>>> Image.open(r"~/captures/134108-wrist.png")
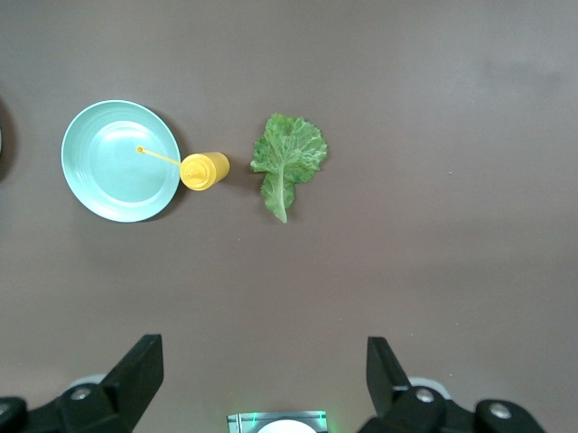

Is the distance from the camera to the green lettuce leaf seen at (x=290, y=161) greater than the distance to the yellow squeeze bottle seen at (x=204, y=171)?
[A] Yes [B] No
A
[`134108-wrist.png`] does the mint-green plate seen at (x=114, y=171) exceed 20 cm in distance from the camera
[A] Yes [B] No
A
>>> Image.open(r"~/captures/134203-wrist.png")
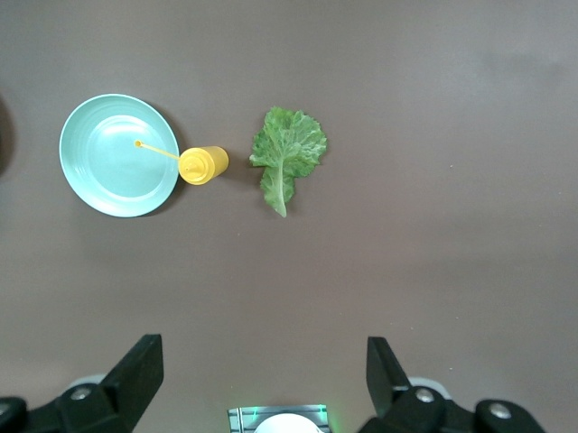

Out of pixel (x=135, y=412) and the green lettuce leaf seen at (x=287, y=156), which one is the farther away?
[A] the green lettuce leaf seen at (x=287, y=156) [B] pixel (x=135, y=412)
A
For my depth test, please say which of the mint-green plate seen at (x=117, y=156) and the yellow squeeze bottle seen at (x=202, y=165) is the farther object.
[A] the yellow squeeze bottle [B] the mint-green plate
B
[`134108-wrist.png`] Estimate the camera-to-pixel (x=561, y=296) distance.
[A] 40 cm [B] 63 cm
B
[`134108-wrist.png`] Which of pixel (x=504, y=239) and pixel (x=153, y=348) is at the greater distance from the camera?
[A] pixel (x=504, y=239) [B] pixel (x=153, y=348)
A
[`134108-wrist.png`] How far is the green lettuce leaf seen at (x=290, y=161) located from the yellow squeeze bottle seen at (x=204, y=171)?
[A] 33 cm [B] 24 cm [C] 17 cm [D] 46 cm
C
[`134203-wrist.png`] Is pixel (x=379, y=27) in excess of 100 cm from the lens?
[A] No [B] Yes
A
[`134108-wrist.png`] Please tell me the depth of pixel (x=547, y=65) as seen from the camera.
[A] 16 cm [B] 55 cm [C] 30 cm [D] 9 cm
B
